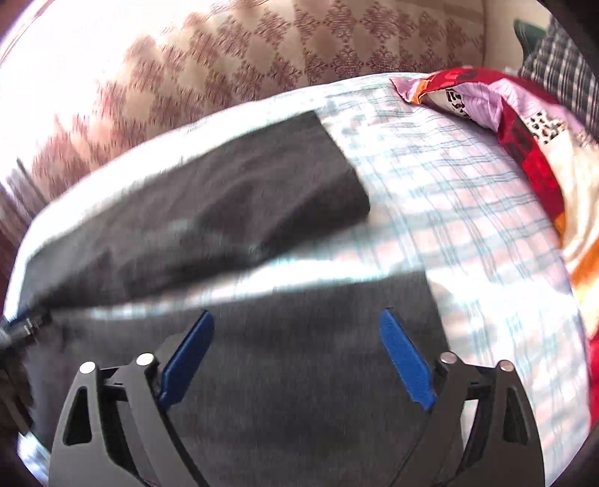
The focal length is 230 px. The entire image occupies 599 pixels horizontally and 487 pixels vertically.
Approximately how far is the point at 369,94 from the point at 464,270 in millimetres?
314

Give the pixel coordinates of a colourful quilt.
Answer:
(524, 124)

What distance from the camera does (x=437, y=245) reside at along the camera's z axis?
0.157 metres

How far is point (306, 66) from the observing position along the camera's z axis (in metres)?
0.529

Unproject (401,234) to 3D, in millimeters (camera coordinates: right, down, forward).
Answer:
(83, -11, 170)

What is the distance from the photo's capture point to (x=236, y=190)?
0.207 meters

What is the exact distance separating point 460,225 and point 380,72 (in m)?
0.677

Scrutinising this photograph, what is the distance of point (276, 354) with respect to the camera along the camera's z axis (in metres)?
0.133

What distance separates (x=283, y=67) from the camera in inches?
20.89

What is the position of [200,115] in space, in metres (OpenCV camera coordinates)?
(-0.299, -0.410, 0.583)

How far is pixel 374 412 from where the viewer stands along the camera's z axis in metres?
0.098

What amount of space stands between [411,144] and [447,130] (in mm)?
76

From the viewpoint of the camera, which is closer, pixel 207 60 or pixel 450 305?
pixel 450 305

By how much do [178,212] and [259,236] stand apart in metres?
0.139

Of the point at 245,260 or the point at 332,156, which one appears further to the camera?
the point at 332,156

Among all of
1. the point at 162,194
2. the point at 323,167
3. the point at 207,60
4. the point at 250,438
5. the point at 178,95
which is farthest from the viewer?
the point at 178,95

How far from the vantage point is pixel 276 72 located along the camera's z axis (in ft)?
1.858

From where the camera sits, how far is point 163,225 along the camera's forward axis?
252 millimetres
